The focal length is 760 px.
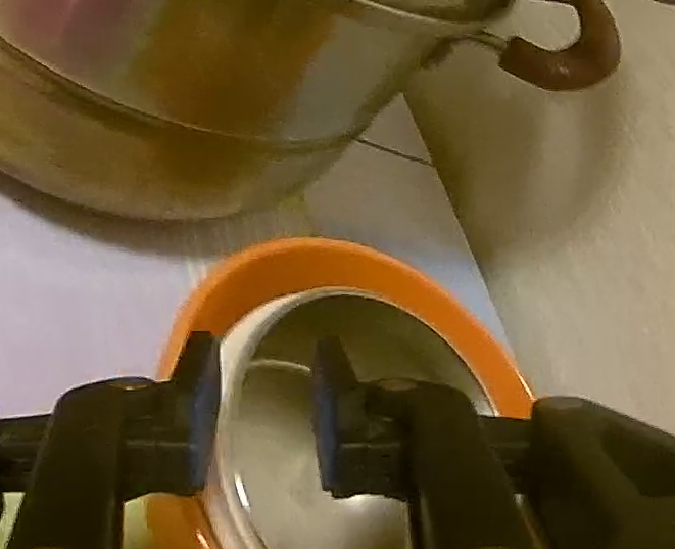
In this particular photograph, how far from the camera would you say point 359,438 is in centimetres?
10.7

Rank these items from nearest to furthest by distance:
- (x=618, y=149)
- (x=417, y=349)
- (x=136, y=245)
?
(x=417, y=349)
(x=136, y=245)
(x=618, y=149)

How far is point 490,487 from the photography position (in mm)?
82

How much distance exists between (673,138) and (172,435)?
0.353m

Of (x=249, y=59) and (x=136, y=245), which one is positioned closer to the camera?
(x=249, y=59)

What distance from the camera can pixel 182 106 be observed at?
244 mm

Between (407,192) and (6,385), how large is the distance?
28.0 centimetres

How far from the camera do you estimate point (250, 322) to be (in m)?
0.221

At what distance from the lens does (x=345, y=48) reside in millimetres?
244

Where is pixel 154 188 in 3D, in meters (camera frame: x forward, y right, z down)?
(0.275, -0.068, -0.031)

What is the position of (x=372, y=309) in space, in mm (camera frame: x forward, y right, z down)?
(249, 11, 11)

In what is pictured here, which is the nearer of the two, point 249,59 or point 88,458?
point 88,458

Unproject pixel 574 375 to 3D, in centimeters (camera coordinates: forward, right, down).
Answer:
(40.6, 13.1, 5.8)

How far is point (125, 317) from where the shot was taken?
0.951 ft

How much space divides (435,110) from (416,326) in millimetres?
293

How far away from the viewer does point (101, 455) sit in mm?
85

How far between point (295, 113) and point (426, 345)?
0.305 ft

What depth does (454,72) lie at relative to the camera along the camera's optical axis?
0.507m

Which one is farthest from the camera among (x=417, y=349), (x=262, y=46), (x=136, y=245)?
(x=136, y=245)

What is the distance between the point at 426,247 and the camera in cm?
43.9

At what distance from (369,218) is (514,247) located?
0.095 m

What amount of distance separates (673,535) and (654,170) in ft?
1.162

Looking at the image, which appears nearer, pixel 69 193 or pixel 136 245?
pixel 69 193
